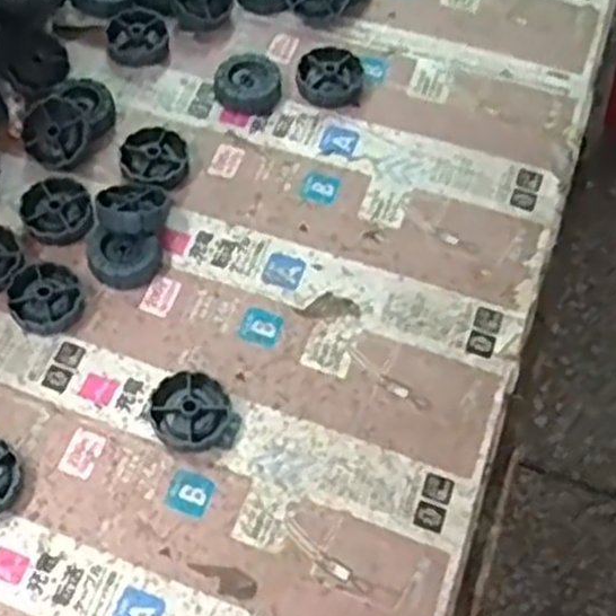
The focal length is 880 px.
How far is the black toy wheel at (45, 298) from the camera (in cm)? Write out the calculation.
Endpoints: (6, 298), (85, 298)
Actual size: about 4.1 cm
Size in pixels = 85 - 6 = 79 px
Depth = focal length * actual size / size in pixels = 880 * 4.1 / 79 = 45.7 cm
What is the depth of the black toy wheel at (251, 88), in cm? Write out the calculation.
Endpoints: (212, 84), (281, 84)
Actual size: about 4.0 cm
Size in pixels = 281 - 212 = 69 px
Depth = focal length * actual size / size in pixels = 880 * 4.0 / 69 = 51.0 cm
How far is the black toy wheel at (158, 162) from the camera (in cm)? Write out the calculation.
Endpoints: (119, 158), (189, 158)
Actual size: about 4.0 cm
Size in pixels = 189 - 119 = 70 px
Depth = focal length * actual size / size in pixels = 880 * 4.0 / 70 = 50.3 cm
